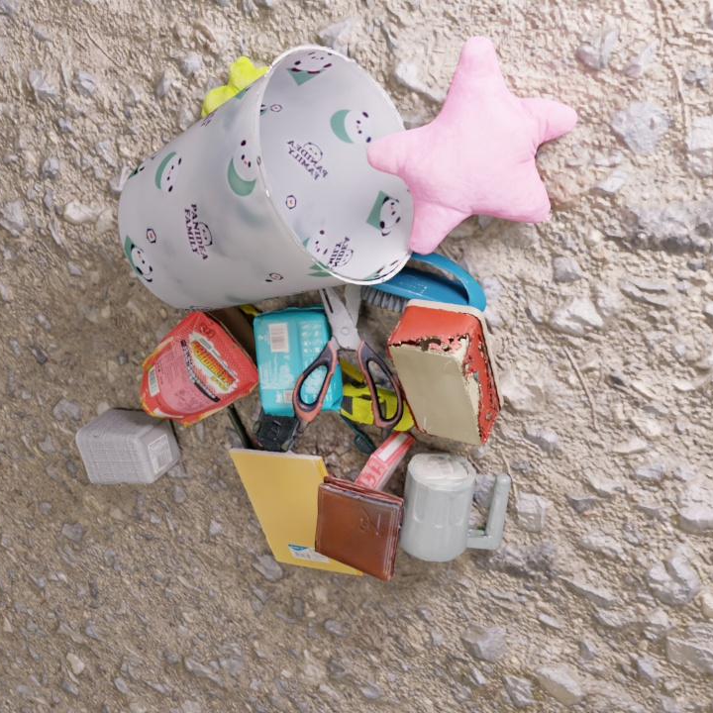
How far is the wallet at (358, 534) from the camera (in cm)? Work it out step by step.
Endpoints: (317, 514), (399, 539)
Real span: about 10.2 cm
Span in the image = sqrt((399 - 317)^2 + (539 - 514)^2) = 86 px
Focal length: about 910 px
Depth = focal length * real span / span in the image = 910 * 10.2 / 86 = 107.9 cm
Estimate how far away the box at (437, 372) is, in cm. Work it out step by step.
Endpoints: (431, 301), (457, 441)
Real span: about 14.9 cm
Span in the image = sqrt((457 - 431)^2 + (441 - 301)^2) = 142 px
Depth = focal length * real span / span in the image = 910 * 14.9 / 142 = 95.5 cm
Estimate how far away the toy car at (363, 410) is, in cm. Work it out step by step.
Endpoints: (340, 408), (414, 421)
Real span: about 9.0 cm
Span in the image = sqrt((414 - 340)^2 + (421 - 408)^2) = 75 px
Depth = focal length * real span / span in the image = 910 * 9.0 / 75 = 109.2 cm
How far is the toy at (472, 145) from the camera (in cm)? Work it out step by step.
Endpoints: (550, 99), (410, 249)
Real span: about 19.4 cm
Span in the image = sqrt((550 - 410)^2 + (249 - 99)^2) = 205 px
Depth = focal length * real span / span in the image = 910 * 19.4 / 205 = 86.1 cm
